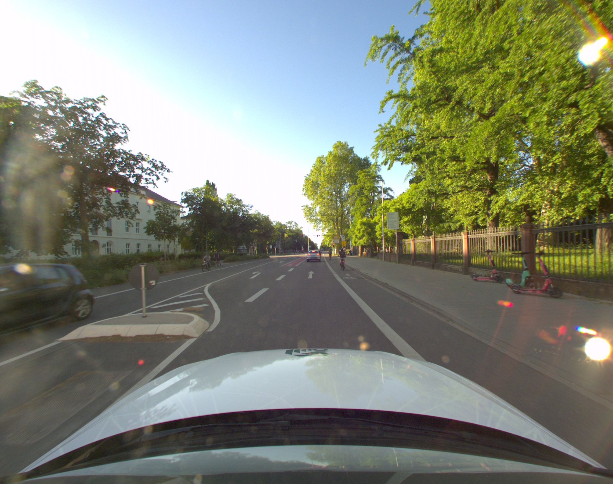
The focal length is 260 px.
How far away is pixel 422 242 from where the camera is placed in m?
18.1

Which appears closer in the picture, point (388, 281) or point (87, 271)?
point (87, 271)

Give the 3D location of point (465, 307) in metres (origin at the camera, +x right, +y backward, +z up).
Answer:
(3.90, -6.39, -1.59)

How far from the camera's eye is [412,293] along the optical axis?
8561mm

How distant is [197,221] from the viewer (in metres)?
32.9

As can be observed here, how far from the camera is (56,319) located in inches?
216

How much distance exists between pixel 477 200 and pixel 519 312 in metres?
29.5

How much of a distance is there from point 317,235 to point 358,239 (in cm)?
2678

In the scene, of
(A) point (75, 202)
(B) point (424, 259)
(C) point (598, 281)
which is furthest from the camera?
(B) point (424, 259)

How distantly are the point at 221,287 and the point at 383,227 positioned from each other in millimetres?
20998

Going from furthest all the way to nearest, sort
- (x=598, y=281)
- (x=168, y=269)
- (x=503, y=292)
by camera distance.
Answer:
(x=168, y=269) > (x=503, y=292) > (x=598, y=281)

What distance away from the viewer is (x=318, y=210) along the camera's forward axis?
6515 cm

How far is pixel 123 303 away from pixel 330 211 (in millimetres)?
55623

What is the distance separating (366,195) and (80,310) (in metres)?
49.4

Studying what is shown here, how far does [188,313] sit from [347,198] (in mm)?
67434

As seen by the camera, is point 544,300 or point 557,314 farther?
point 544,300

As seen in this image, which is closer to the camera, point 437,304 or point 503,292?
point 437,304

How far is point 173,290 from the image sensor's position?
35.1 ft

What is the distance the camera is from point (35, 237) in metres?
17.3

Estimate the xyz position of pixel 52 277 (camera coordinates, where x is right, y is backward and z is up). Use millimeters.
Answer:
(-5944, -5993, -817)

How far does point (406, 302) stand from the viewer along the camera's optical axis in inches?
301

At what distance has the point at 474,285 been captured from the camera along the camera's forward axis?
935 centimetres

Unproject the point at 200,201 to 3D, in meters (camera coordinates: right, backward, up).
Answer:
(-11.66, -28.67, 4.35)
